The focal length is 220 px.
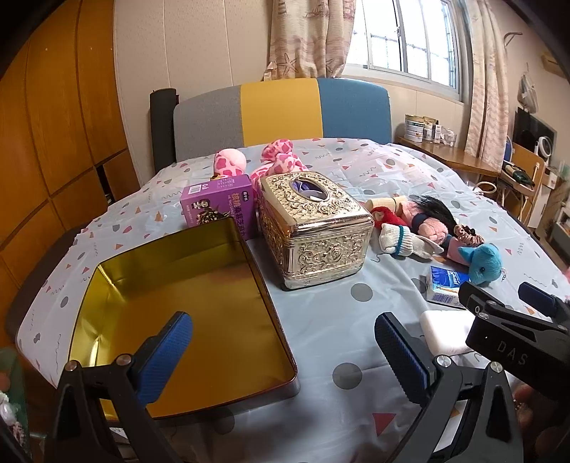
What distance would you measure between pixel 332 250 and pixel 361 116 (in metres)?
0.952

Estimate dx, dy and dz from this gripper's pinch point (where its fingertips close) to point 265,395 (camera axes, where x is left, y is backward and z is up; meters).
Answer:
(0.014, -0.013, -0.080)

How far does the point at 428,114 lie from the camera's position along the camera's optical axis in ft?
3.427

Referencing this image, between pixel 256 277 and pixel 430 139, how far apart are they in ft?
4.941

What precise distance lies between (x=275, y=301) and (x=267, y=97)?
0.973 metres

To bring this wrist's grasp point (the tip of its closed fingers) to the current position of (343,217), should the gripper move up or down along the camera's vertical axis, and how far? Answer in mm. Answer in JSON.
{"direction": "up", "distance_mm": 71}

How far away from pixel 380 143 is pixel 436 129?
615mm

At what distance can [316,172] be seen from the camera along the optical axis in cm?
35.4

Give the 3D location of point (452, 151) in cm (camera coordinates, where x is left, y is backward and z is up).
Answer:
(-104.2, -94.5, 59.5)

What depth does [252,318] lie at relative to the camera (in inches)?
9.98

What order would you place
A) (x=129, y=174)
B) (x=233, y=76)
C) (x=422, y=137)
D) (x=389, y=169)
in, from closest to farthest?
(x=389, y=169)
(x=233, y=76)
(x=422, y=137)
(x=129, y=174)

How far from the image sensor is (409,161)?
58.9 centimetres

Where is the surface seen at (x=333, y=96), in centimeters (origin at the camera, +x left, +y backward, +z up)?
(-24.3, -84.1, 72.8)

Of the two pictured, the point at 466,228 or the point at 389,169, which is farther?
the point at 389,169

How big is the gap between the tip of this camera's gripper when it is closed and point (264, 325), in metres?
0.128

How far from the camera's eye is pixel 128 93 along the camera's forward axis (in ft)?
2.928

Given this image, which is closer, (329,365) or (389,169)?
(329,365)

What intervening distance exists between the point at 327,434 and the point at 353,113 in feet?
3.733

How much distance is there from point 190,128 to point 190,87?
365 mm

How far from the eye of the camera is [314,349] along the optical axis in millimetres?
216

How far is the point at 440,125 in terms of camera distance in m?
1.074

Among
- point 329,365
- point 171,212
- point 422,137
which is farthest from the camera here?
point 422,137

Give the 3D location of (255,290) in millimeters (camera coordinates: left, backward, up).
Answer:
(36, -288, -55)

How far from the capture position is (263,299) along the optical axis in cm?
26.9

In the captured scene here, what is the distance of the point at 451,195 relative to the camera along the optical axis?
477 millimetres

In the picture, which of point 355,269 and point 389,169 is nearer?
point 355,269

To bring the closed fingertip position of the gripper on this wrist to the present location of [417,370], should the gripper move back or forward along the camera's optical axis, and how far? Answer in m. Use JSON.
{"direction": "back", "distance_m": 0.068}
